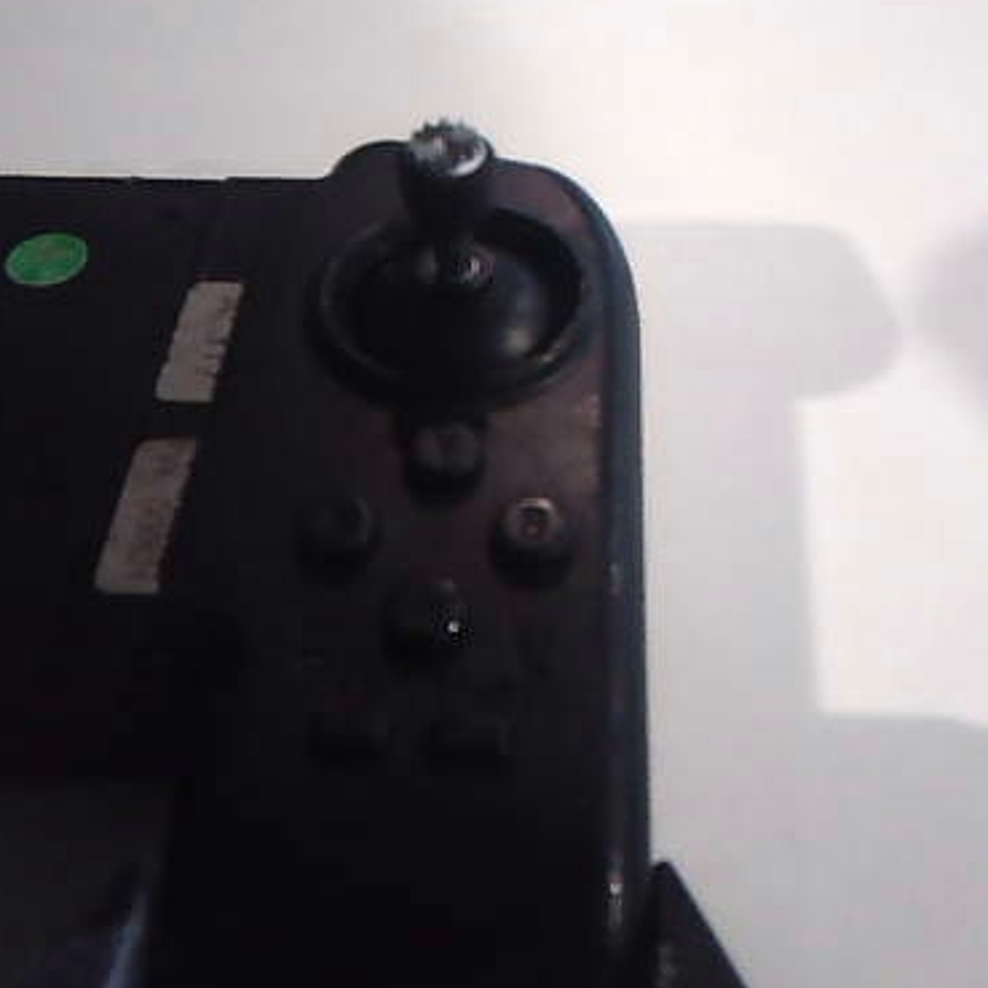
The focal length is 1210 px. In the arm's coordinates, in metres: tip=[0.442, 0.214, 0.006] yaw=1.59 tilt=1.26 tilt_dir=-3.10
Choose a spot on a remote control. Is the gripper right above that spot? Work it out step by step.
Remote control: at (223, 491)
Going straight down, the gripper lands at: (397, 882)
Offset right in the picture ~ -0.018 m
Offset up in the picture ~ 0.034 m
Picture right, in the arm's axes = (cos(yaw), sin(yaw)) = (cos(1.59), sin(1.59)) = (-0.019, 1.000)
Picture up, in the arm's axes = (-sin(yaw), cos(yaw)) = (-1.000, -0.019)
Move = offset right * picture right + offset up * picture up = -0.018 * (-0.019, 1.000) + 0.034 * (-1.000, -0.019) = (-0.034, -0.019) m
Target = tip + move = (0.442, 0.214) + (-0.034, -0.019) = (0.408, 0.195) m
Length of the move = sqrt((-0.034)**2 + (-0.019)**2) = 0.039 m
Lined up (within 0.02 m)? 0.039 >= 0.02, so no
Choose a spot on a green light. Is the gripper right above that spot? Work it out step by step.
Green light: at (52, 258)
Going straight down, the gripper lands at: (397, 882)
Offset right in the picture ~ -0.051 m
Offset up in the picture ~ 0.078 m
Picture right, in the arm's axes = (cos(yaw), sin(yaw)) = (cos(1.59), sin(1.59)) = (-0.019, 1.000)
Picture up, in the arm's axes = (-sin(yaw), cos(yaw)) = (-1.000, -0.019)
Move = offset right * picture right + offset up * picture up = -0.051 * (-0.019, 1.000) + 0.078 * (-1.000, -0.019) = (-0.077, -0.052) m
Target = tip + move = (0.442, 0.214) + (-0.077, -0.052) = (0.365, 0.162) m
Length of the move = sqrt((-0.077)**2 + (-0.052)**2) = 0.093 m
Lined up (within 0.02 m)? 0.093 >= 0.02, so no
